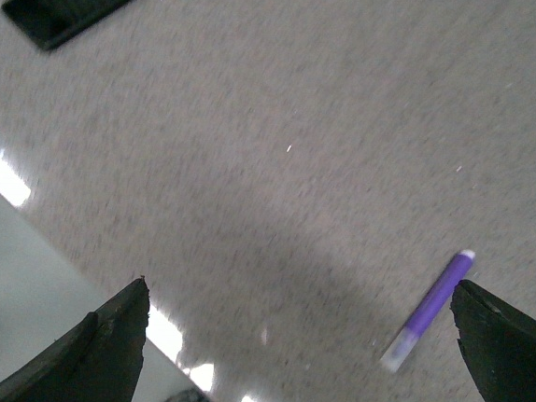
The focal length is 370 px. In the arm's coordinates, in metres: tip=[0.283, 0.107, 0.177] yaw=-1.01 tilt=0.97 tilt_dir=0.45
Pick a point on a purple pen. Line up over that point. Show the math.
Purple pen: pixel (421, 319)
Going straight down, the gripper lands at: (223, 347)
Gap right in the image: about 0.163 m
Gap up in the image: about 0.025 m
Image right, in the arm's axes = (cos(yaw), sin(yaw)) = (cos(-1.01), sin(-1.01)) = (0.532, -0.847)
Image up, in the arm's axes = (-sin(yaw), cos(yaw)) = (0.847, 0.532)
Move = gap right * image right + gap up * image up = 0.163 * (0.532, -0.847) + 0.025 * (0.847, 0.532) = (0.108, -0.125) m
Goal = tip + move = (0.283, 0.107) + (0.108, -0.125) = (0.391, -0.018) m
Length of the move = sqrt(0.108^2 + (-0.125)^2) = 0.165 m
Lined up already (within 0.02 m)? 0.165 >= 0.02, so no
